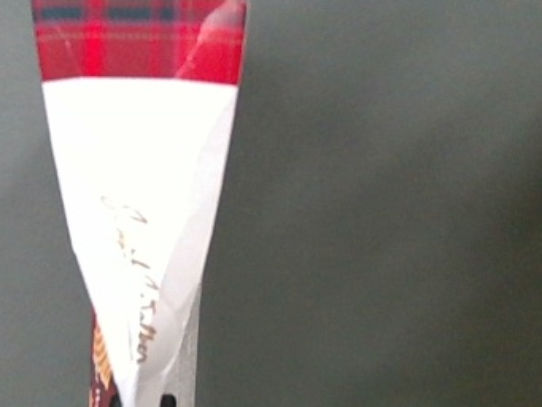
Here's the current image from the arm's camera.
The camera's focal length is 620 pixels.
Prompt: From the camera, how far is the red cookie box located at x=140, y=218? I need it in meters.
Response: 0.123 m from the camera.

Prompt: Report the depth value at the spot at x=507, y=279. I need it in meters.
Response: About 0.352 m from the camera.

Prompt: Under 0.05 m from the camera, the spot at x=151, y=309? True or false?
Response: false

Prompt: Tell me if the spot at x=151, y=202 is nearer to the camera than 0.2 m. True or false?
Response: true

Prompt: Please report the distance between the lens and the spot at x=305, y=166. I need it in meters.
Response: 0.312 m or so.

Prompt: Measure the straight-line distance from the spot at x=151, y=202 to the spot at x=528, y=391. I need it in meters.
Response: Just about 0.321 m.

